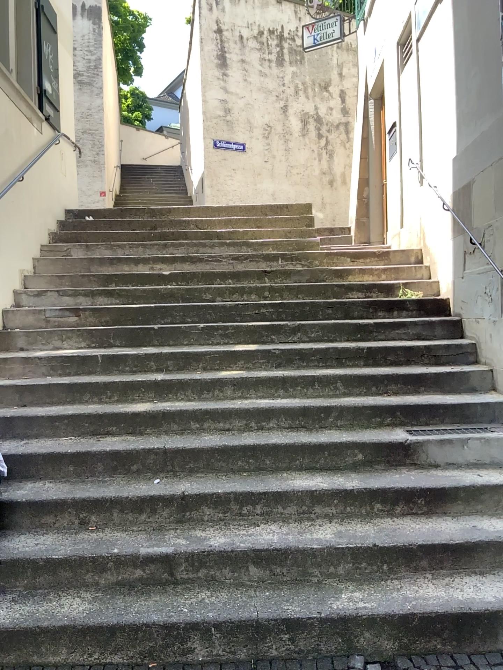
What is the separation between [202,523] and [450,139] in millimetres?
3465

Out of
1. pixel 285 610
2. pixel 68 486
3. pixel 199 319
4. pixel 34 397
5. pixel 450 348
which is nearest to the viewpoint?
pixel 285 610

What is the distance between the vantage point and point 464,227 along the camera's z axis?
4285 millimetres

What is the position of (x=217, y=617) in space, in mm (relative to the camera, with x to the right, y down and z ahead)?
(-144, 1168, 2297)

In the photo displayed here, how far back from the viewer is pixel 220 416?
11.6ft

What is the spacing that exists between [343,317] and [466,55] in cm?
207

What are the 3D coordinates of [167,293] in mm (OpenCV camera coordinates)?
(-751, -353, 4957)

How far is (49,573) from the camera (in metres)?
2.59

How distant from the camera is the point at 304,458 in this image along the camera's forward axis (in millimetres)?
3186

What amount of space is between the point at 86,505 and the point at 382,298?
2.91 m

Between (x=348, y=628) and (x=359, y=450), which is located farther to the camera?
(x=359, y=450)

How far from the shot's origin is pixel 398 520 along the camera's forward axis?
9.09 feet

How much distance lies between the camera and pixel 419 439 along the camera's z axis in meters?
3.30

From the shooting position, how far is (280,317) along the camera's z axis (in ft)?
14.9

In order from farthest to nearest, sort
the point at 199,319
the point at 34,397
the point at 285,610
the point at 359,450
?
the point at 199,319, the point at 34,397, the point at 359,450, the point at 285,610

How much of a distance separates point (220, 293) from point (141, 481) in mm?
2230

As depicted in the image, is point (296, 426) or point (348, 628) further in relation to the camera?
point (296, 426)

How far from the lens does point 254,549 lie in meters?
2.62

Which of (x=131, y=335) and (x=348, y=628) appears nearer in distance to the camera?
(x=348, y=628)

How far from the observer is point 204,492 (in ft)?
9.72

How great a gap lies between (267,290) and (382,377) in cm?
150

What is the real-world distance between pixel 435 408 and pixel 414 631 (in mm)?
1552

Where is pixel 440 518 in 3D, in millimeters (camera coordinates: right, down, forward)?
(933, 921, 2785)
